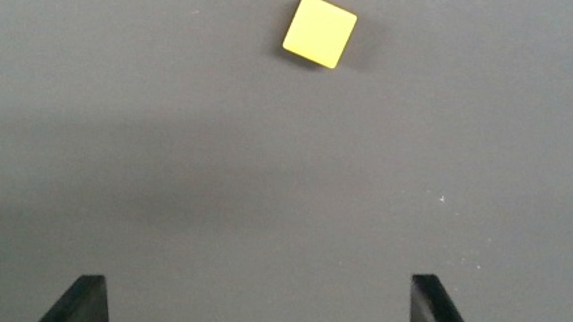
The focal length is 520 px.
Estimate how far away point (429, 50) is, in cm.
49.7
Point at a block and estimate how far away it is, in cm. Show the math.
Position in the image: (319, 30)
Endpoints: (305, 60), (332, 2)
Apparent span = sqrt((332 - 305)^2 + (60 - 2)^2) = 64 px
True span: about 5.5 cm
Distance = focal length * true span / apparent span = 520 * 5.5 / 64 = 44.7 cm
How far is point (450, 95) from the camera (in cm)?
50.6
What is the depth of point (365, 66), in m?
0.503
